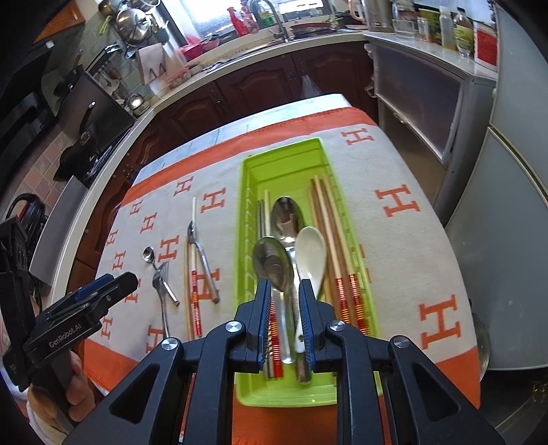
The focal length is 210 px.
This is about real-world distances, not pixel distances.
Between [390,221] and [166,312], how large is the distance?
31.5 cm

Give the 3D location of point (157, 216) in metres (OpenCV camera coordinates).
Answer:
(-0.257, -0.039, 0.373)

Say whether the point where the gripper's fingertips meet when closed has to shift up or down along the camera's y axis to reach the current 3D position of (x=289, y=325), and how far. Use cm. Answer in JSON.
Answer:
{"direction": "down", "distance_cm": 5.1}

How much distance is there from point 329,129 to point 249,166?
6.67 inches

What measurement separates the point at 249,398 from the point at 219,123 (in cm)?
110.5

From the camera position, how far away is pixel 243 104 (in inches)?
33.88

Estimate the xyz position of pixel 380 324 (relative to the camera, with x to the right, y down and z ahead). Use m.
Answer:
(0.091, 0.084, 0.170)

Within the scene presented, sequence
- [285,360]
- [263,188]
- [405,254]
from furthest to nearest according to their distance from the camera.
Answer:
[263,188] → [405,254] → [285,360]

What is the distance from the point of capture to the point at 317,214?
247 mm

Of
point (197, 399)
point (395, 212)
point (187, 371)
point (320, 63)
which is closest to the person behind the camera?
point (197, 399)

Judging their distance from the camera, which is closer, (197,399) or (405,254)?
(197,399)

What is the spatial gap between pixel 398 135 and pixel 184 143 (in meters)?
1.100

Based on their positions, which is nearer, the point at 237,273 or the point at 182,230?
the point at 237,273

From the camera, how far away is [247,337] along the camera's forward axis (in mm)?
75

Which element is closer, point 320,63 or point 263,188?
point 263,188

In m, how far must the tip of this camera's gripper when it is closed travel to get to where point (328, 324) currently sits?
0.056

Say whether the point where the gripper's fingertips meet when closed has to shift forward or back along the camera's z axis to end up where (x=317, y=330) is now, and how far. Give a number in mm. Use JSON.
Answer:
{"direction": "back", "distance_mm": 55}

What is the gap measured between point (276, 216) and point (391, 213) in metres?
0.137

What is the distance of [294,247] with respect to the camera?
0.721ft

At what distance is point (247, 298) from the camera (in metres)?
0.197

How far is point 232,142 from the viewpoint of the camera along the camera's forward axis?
0.419 meters

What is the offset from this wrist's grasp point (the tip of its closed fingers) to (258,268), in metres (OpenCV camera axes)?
(-0.027, -0.002, 0.084)

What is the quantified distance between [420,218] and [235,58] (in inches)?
50.42

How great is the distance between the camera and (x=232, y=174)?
355 millimetres

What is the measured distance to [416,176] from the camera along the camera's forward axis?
74.9 centimetres

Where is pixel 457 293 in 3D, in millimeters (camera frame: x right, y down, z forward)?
(179, 60, 154)

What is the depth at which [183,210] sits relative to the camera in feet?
1.150
